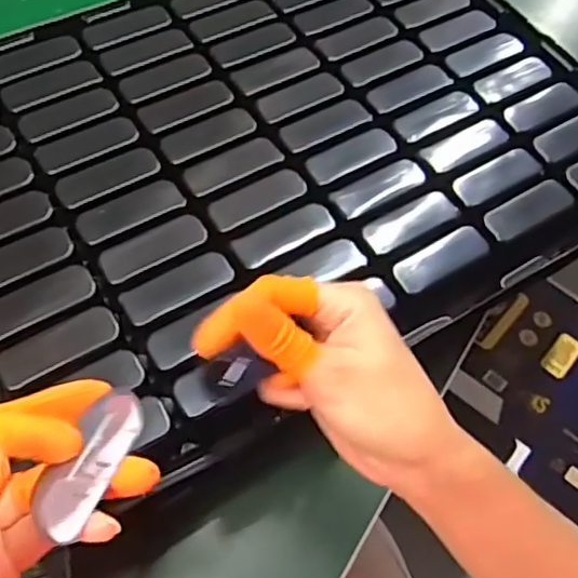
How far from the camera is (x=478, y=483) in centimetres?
30.3

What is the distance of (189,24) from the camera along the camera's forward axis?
50.4cm

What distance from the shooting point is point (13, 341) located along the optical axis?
1.215 ft

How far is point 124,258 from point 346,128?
0.173 meters

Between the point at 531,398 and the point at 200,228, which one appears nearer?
the point at 200,228

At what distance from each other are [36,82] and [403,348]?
1.066 feet

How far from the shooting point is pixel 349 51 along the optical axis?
50.0cm

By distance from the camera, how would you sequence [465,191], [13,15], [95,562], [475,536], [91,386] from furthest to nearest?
[13,15], [465,191], [95,562], [475,536], [91,386]

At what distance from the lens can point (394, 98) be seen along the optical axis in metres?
0.474

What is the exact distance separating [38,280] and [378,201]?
209 mm

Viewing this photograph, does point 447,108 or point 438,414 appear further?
point 447,108

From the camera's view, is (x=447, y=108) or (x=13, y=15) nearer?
(x=447, y=108)

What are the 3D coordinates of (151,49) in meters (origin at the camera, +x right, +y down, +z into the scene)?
(-0.099, -0.174, 0.490)

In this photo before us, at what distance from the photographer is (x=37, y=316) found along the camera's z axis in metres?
0.380

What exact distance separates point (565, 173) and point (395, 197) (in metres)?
0.120

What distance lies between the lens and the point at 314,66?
0.489 meters

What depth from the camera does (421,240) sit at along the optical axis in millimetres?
422

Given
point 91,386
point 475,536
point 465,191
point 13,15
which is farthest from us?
point 13,15

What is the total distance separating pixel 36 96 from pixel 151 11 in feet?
0.376

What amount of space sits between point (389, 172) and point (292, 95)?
3.54 inches

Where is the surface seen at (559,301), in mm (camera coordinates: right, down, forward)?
(444, 20, 1122)

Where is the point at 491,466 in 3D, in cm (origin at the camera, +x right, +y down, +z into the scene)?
(9.0, 7.9, 30.8)

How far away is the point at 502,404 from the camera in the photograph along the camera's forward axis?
1.022 m
